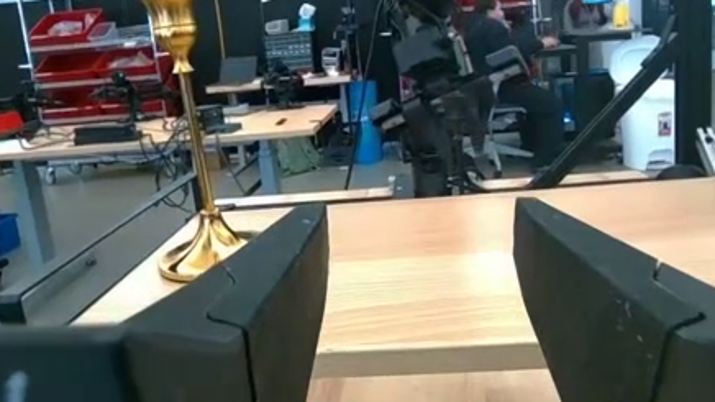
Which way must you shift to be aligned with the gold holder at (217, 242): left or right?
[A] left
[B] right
[A]
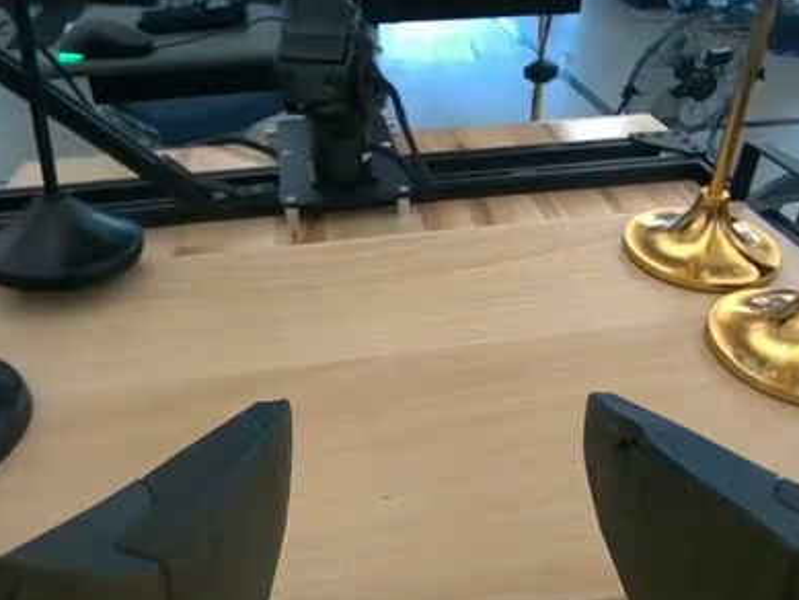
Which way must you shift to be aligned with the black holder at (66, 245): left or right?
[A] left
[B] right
[A]
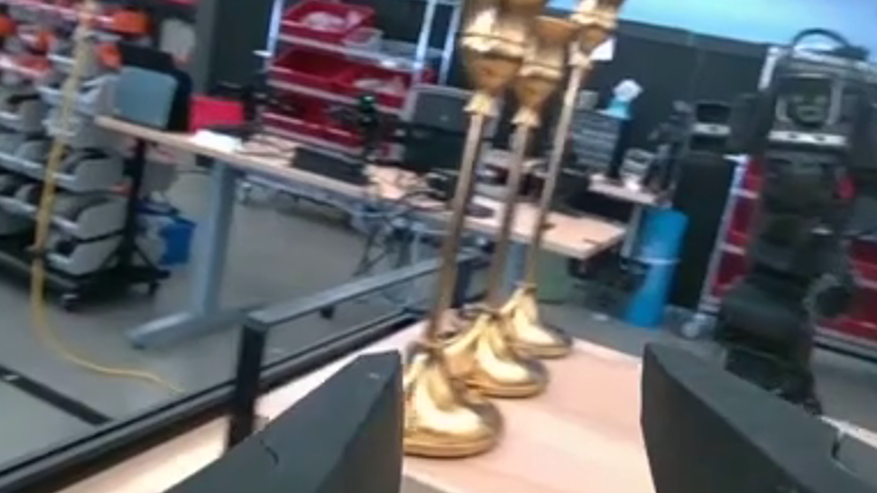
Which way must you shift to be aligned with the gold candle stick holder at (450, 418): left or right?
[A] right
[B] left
[B]
